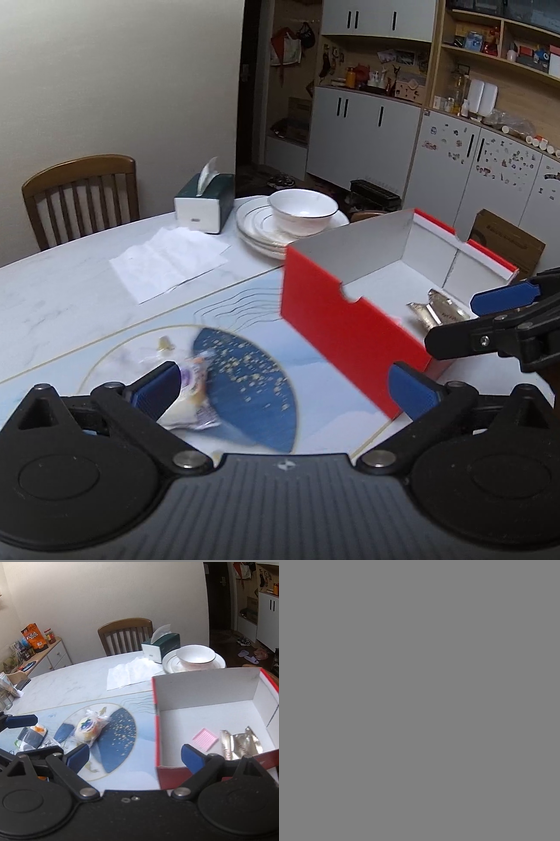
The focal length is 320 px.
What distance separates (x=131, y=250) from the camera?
0.53m

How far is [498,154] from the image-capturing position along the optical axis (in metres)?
1.45

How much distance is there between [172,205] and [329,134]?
5.320ft

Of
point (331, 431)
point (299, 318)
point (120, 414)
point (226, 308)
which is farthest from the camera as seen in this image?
point (226, 308)

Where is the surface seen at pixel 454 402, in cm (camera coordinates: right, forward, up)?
(5.1, 8.0, -3.6)

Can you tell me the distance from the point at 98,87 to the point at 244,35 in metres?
2.29

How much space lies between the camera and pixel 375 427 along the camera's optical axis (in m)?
0.31

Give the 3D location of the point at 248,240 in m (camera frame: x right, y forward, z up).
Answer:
(-0.052, 0.522, 0.065)

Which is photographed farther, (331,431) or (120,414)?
(331,431)

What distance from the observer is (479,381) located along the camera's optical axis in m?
0.35

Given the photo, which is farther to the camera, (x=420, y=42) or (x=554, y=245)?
(x=420, y=42)

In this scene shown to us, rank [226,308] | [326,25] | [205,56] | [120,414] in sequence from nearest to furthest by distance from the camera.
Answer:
[120,414] → [226,308] → [205,56] → [326,25]

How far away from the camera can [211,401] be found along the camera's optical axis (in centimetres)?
32.1

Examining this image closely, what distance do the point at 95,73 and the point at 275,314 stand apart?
1.10 meters

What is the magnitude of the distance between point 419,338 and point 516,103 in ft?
6.62

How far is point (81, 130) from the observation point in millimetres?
924

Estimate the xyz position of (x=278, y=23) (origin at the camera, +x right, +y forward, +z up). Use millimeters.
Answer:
(-24, 2383, 2464)

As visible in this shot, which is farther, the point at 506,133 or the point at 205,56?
the point at 506,133

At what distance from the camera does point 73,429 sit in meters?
0.06

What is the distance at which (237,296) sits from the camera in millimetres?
465

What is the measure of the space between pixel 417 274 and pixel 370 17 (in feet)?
7.33

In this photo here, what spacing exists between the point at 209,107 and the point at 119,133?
1.310 ft

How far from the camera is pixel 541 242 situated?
135.5 centimetres
